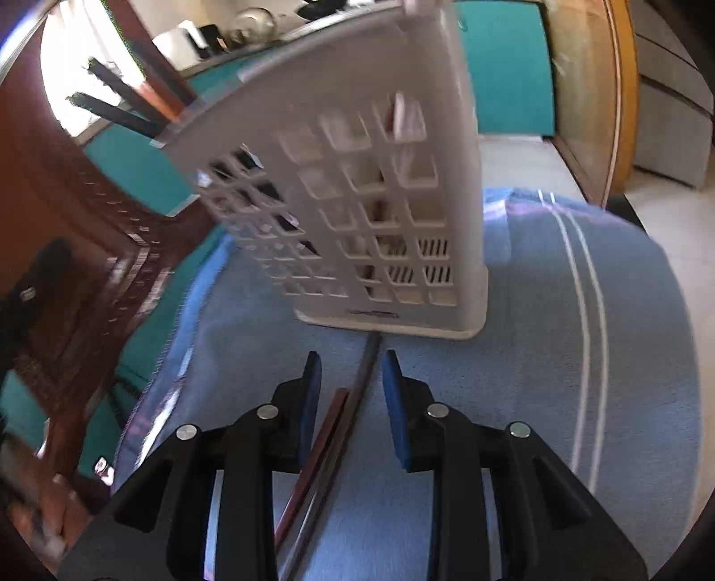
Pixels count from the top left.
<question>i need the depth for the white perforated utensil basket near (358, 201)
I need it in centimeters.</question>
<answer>Around 9.3 centimeters.</answer>
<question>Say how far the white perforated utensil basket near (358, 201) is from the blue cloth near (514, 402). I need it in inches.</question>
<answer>It comes to 4.6 inches.</answer>
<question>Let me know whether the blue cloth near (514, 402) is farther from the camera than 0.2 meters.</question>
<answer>No.</answer>
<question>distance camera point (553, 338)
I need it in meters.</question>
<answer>About 0.118 meters.</answer>
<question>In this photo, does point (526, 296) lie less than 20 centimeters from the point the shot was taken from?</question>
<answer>Yes.</answer>
